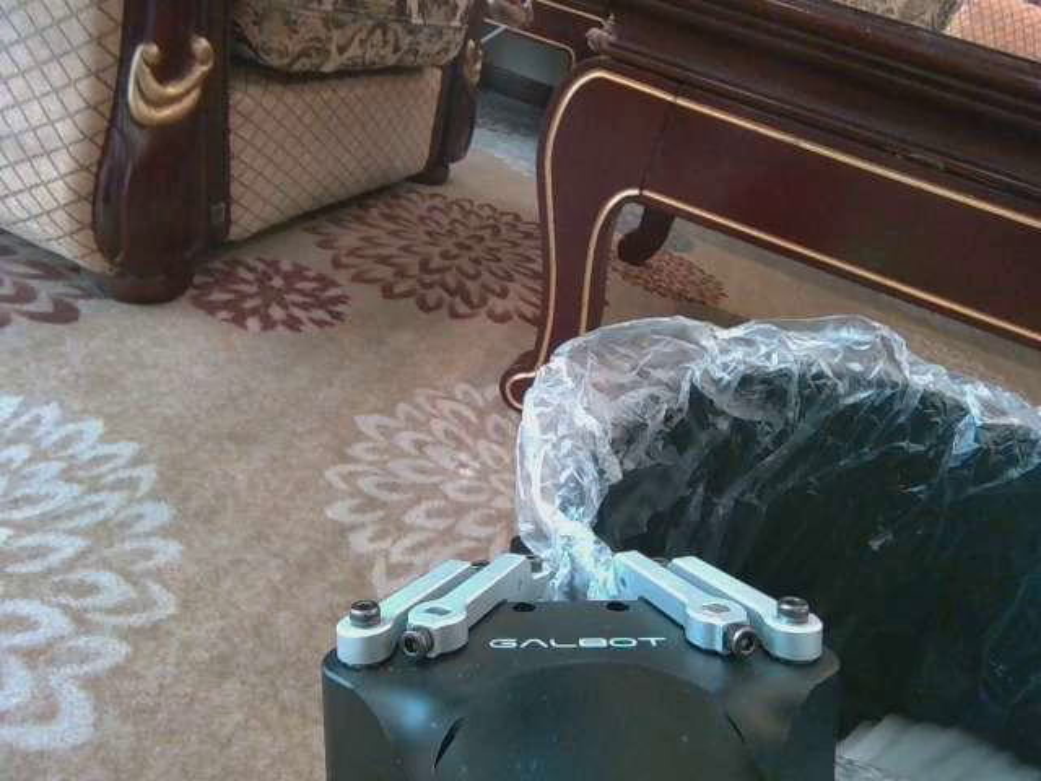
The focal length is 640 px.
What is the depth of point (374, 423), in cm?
75.0
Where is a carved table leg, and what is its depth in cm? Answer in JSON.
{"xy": [591, 170], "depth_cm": 67.1}
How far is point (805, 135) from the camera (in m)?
0.587
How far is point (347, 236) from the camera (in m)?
1.143
